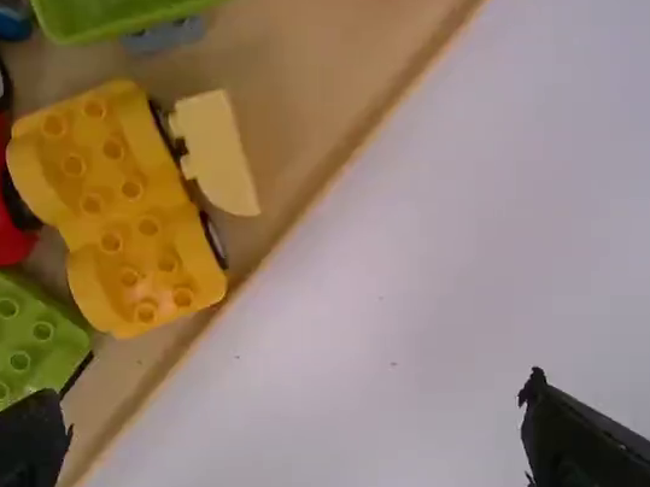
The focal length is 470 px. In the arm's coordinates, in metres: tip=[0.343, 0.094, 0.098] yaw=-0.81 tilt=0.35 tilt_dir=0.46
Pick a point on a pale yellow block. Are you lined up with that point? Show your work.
Pale yellow block: at (215, 153)
Spot straight below the gripper: (265, 281)
Error right in the image ≈ -0.019 m
Error up in the image ≈ 0.057 m
Image right, in the arm's axes = (cos(yaw), sin(yaw)) = (cos(-0.81), sin(-0.81)) = (0.689, -0.724)
Image up, in the arm's axes = (-sin(yaw), cos(yaw)) = (0.724, 0.689)
Move = error right × image right + error up × image up = -0.019 × (0.689, -0.724) + 0.057 × (0.724, 0.689) = (0.028, 0.053) m
New position = tip + move = (0.343, 0.094) + (0.028, 0.053) = (0.371, 0.147) m
Length of the move = √(0.028² + 0.053²) = 0.060 m
Lined up (within 0.02 m)? 0.060 ≥ 0.02, so no
